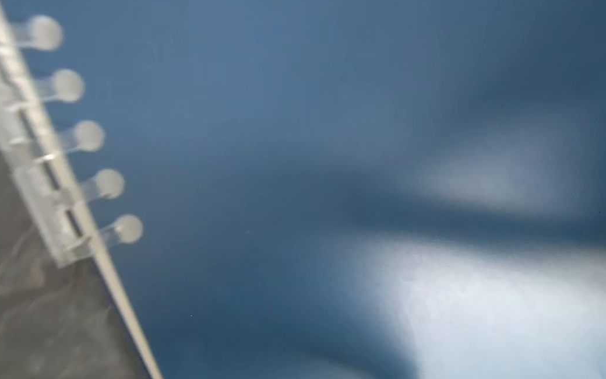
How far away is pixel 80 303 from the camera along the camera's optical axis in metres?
0.09

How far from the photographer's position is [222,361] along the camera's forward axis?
9.8cm

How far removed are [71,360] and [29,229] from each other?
29 millimetres

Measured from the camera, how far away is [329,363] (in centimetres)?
10.1

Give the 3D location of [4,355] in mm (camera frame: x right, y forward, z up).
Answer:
(-62, 82, -33)

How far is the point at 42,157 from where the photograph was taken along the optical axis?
0.09 meters

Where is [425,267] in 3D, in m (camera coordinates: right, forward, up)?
(0.032, 0.101, -0.020)

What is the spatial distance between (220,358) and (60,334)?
0.04 metres

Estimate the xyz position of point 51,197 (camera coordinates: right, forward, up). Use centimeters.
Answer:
(-5.4, 8.7, -0.2)

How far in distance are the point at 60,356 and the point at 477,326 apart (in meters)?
0.10

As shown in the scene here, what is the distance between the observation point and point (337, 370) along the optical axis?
0.10 m

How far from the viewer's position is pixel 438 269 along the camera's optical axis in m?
0.10

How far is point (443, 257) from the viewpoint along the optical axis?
101 mm

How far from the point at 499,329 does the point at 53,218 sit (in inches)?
4.50

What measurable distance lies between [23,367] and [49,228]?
2.8 centimetres

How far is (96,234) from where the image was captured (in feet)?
0.30

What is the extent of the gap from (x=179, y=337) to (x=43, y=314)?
0.03 meters

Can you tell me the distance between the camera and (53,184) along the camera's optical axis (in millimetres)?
87
